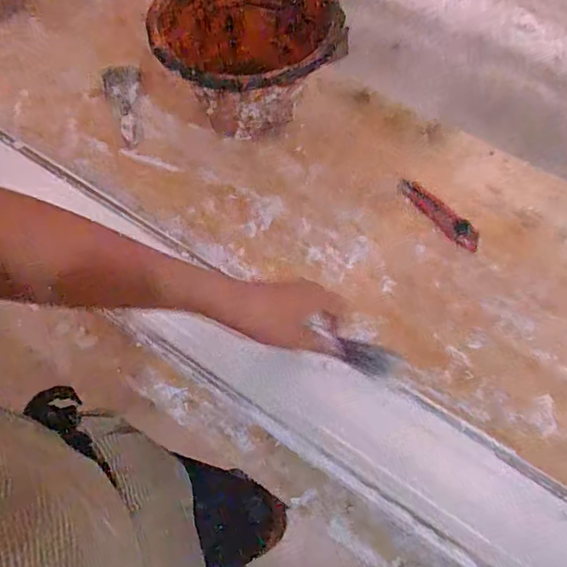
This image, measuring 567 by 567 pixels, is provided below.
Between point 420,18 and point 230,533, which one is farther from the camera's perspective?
point 420,18

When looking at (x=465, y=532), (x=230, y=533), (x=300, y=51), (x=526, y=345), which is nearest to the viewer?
(x=465, y=532)

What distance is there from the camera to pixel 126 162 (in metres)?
0.739

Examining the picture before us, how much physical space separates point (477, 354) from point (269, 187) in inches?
14.87

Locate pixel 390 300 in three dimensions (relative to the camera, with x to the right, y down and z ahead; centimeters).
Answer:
(14.4, 2.2, 65.1)

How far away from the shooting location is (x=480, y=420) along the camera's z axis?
1.886 feet

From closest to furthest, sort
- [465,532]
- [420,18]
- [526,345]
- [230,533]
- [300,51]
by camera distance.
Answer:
[465,532], [230,533], [526,345], [300,51], [420,18]

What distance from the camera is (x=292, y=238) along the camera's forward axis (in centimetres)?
69.0

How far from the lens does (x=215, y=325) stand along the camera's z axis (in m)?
0.567

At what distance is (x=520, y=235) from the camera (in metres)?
0.696

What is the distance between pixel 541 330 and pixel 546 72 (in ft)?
6.585

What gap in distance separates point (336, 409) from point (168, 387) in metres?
0.211

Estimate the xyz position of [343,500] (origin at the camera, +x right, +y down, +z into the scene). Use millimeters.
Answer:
(66, 239, 530)

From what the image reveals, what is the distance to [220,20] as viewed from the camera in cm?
70.6

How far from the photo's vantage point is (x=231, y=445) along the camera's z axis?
0.561 m

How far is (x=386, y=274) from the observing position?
666 mm

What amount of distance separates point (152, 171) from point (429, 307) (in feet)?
1.492

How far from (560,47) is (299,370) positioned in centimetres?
227.2

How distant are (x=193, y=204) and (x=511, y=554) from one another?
57.6cm

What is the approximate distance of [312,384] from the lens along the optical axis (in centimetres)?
54.3

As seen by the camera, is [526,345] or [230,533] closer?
[230,533]

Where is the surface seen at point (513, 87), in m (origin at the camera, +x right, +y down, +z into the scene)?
(1.076, -0.921, 2.252)

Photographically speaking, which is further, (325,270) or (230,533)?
(325,270)
